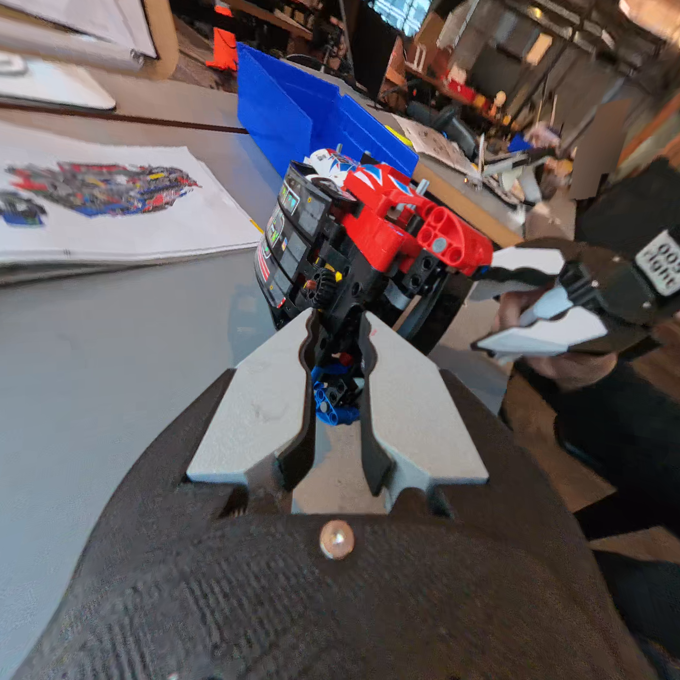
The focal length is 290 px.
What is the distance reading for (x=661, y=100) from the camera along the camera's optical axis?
4.189 m

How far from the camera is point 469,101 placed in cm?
406.9

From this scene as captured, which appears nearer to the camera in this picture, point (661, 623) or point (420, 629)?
point (420, 629)

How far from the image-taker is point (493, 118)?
4.258m

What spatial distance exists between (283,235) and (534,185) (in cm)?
79.6

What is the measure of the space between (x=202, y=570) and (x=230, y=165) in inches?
19.15

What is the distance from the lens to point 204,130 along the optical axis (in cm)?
44.8

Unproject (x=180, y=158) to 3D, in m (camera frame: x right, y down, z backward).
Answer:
(-0.201, -0.229, -0.360)

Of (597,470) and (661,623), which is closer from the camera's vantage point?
(661,623)

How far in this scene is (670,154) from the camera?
96.16 inches

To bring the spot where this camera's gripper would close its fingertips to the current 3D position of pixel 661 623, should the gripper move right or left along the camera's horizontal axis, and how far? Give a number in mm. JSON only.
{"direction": "right", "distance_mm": 203}

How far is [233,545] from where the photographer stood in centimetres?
4.9

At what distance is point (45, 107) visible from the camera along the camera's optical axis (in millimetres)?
322

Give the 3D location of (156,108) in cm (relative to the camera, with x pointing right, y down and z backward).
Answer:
(-27.6, -34.8, -42.8)

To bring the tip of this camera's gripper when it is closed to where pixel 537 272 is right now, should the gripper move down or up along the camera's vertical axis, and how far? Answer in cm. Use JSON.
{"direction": "up", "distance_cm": 3.8}

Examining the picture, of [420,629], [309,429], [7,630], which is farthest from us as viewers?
[7,630]

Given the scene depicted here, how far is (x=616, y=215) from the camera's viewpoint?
3.459ft

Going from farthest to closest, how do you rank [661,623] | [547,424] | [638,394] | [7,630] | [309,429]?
[547,424] → [638,394] → [661,623] → [7,630] → [309,429]

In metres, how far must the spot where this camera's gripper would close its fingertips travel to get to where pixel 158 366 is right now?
0.135

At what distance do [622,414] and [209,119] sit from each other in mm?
703

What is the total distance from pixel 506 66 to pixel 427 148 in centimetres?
607.3

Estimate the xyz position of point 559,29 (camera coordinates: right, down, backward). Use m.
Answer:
(3.133, -4.425, -4.067)

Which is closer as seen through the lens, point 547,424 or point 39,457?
point 39,457

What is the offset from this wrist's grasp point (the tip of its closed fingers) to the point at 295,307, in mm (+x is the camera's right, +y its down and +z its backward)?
(-25, -4, -10)

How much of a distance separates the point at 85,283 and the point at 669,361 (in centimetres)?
443.7

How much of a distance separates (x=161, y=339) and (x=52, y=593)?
0.139 metres

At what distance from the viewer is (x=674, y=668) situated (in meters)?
0.153
